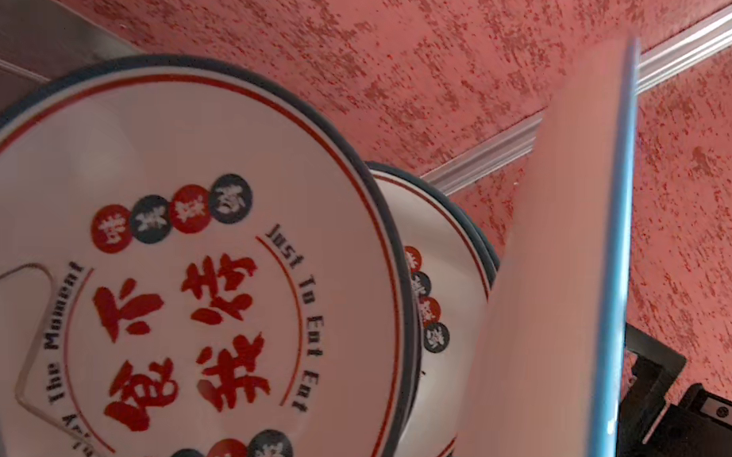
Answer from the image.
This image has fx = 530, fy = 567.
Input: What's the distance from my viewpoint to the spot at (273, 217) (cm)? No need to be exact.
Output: 22 centimeters
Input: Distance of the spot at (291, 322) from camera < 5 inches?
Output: no
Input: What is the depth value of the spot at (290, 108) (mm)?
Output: 213 millimeters
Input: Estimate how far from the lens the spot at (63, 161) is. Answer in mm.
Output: 243 millimeters
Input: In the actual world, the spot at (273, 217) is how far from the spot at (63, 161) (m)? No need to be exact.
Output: 0.09 meters
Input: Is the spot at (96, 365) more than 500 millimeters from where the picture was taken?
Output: no
